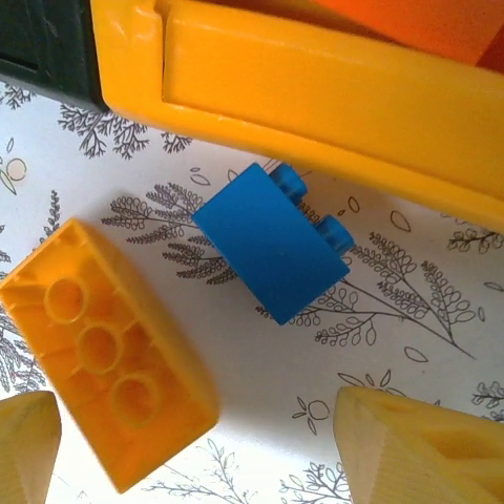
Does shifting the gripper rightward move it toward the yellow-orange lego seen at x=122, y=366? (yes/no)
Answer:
no
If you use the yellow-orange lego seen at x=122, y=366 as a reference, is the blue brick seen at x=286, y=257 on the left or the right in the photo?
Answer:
right
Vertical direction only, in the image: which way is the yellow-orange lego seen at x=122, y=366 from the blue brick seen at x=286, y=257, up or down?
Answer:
down
